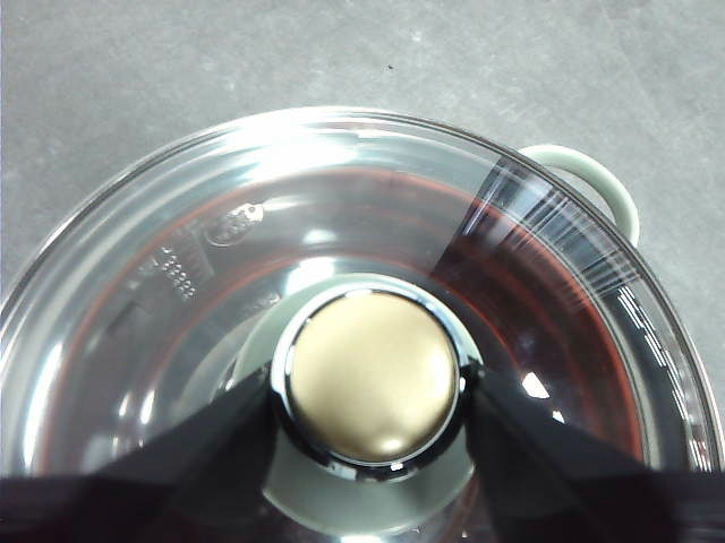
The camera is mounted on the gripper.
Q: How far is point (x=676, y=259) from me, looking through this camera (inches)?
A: About 14 inches.
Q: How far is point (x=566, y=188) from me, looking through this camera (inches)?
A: About 8 inches.
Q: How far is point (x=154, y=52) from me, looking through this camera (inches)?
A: About 15 inches.
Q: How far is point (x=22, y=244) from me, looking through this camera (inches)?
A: About 13 inches.
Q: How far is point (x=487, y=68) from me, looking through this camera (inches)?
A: About 16 inches.
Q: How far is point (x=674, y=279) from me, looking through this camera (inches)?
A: About 14 inches.
